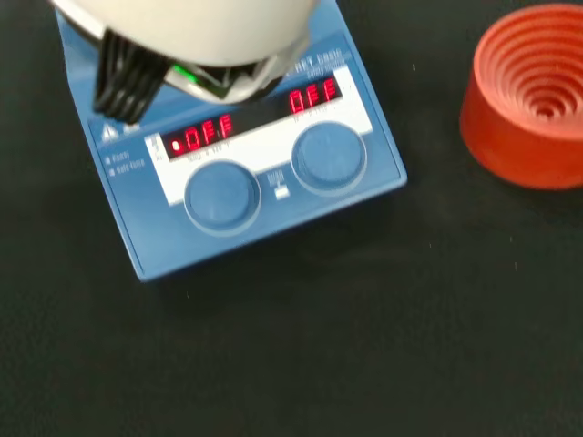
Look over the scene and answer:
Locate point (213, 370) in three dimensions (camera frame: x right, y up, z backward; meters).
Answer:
(-0.044, -0.083, -0.306)

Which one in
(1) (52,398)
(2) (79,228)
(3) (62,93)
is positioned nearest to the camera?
(1) (52,398)

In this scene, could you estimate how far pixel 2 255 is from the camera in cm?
34.5

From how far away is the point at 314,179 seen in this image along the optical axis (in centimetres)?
30.2

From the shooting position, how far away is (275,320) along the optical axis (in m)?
0.313

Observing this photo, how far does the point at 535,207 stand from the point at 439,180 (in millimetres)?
56

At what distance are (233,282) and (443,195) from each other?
135mm

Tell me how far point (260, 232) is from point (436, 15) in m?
0.205

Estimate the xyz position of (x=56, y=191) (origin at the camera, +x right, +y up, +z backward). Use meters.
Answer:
(-0.152, 0.018, -0.359)

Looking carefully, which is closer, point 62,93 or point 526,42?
point 526,42

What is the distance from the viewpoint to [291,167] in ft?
1.001

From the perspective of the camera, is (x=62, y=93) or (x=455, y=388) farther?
(x=62, y=93)

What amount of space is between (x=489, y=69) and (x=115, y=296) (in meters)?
0.250

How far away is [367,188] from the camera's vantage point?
306mm

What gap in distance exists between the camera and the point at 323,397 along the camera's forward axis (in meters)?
0.295

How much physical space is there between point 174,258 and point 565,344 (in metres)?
0.213

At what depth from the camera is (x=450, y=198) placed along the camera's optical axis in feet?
1.092

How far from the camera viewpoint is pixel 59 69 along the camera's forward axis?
0.398 metres

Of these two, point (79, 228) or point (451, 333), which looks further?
point (79, 228)

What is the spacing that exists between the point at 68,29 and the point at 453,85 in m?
0.240

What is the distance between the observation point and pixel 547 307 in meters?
0.303

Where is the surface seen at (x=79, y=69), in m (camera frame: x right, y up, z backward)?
(-0.123, 0.086, -0.321)

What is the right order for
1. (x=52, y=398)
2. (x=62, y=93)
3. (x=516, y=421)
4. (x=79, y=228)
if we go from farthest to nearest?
(x=62, y=93) > (x=79, y=228) > (x=52, y=398) > (x=516, y=421)
